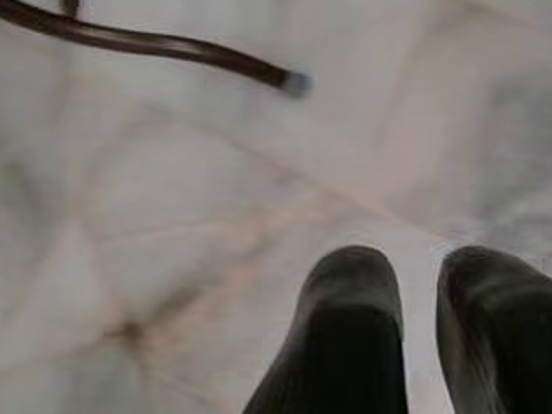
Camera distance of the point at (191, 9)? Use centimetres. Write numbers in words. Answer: eighty-three centimetres
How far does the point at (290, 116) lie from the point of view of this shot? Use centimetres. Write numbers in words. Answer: seventy-six centimetres
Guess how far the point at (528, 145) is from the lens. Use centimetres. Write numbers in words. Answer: seventy centimetres
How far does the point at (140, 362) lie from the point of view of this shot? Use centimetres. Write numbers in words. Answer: sixty-nine centimetres
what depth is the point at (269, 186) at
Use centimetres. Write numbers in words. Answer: seventy-three centimetres
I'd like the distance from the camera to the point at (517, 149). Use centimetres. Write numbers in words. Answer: seventy centimetres
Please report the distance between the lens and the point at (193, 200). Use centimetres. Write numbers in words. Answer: seventy-four centimetres
